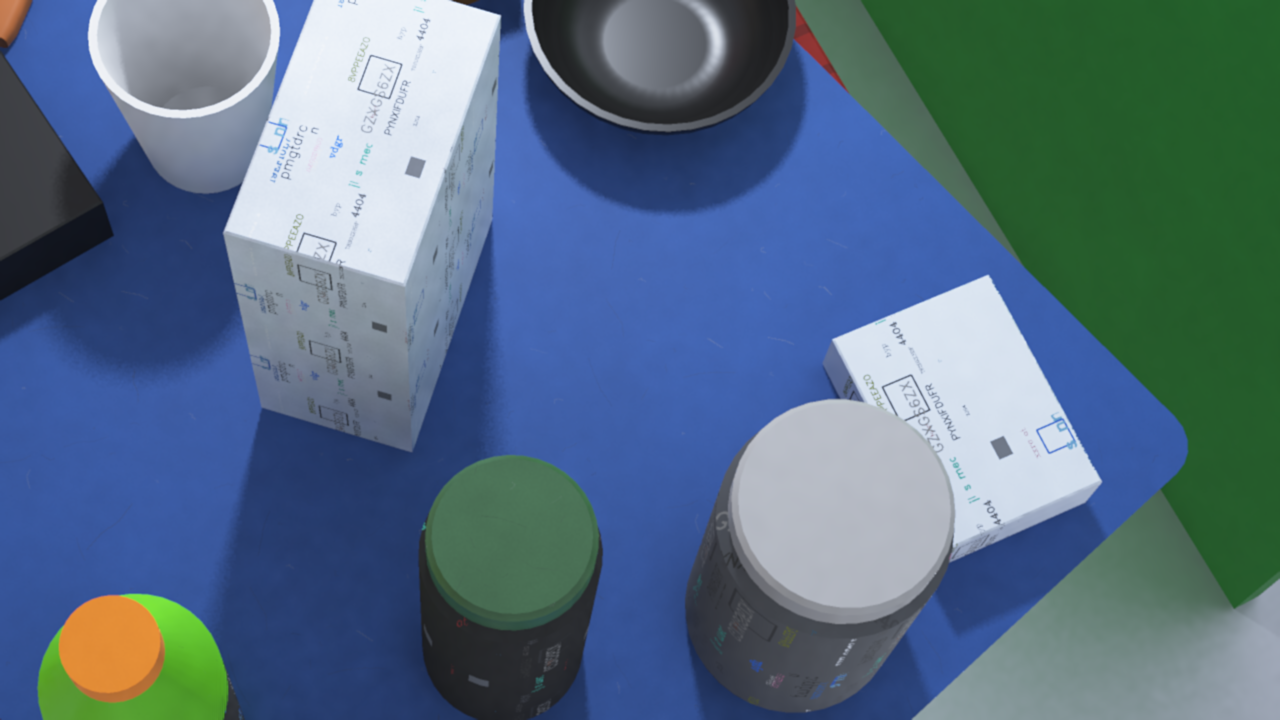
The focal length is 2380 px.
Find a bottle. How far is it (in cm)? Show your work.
Pixel: (135, 665)
Edge pixels: (44, 657), (220, 657)
Apparent size = 220 - 44 = 176 px
True size ≈ 5.5 cm
Distance = focal length · true size / apparent size = 2380 · 5.5 / 176 = 74.4 cm
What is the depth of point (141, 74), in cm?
93.1
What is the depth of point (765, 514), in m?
0.776
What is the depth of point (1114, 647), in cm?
159.5
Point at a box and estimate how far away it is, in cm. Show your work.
Pixel: (971, 409)
Edge pixels: (901, 311), (1020, 530)
Apparent size = √((1020 - 901)² + (530 - 311)²) = 249 px
True size ≈ 9.6 cm
Distance = focal length · true size / apparent size = 2380 · 9.6 / 249 = 91.8 cm
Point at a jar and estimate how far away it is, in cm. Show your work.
Pixel: (507, 586)
Edge pixels: (420, 587), (597, 587)
Apparent size = 597 - 420 = 177 px
True size ≈ 5.7 cm
Distance = focal length · true size / apparent size = 2380 · 5.7 / 177 = 76.6 cm
